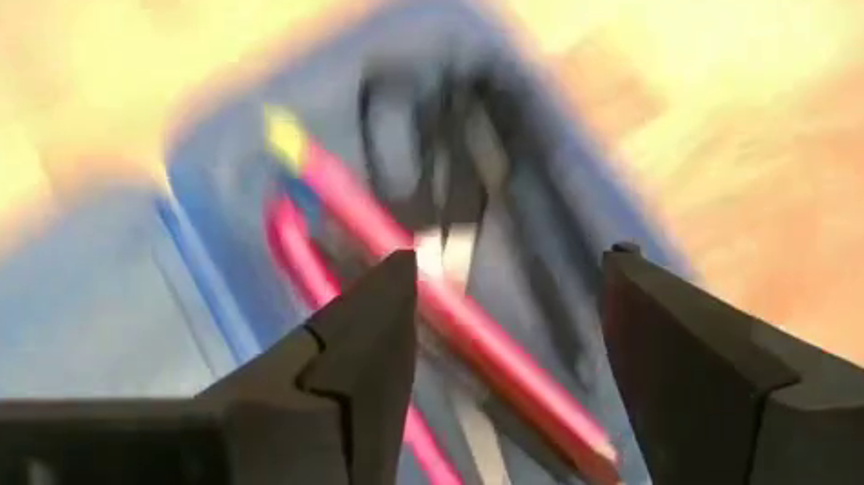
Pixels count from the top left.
Q: Given the fingertips' 200 millimetres straight-line range, does the black-handled scissors at (443, 166) lie in range?
A: Yes
Q: As seen in the frame, should the pink pen at (443, 321) be carried up or down to reach the black-handled scissors at (443, 166)?
A: Up
Q: Would the pink pen at (443, 321) be to the right of the fingers in this picture?
A: No
Q: Moving forward 160 millimetres, would the gripper's fingertips go farther than the pink pen at (443, 321)?
A: Yes
